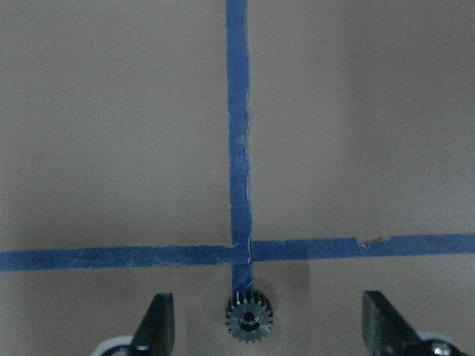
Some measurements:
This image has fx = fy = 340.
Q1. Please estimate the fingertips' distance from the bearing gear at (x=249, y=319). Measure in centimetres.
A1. 1.1

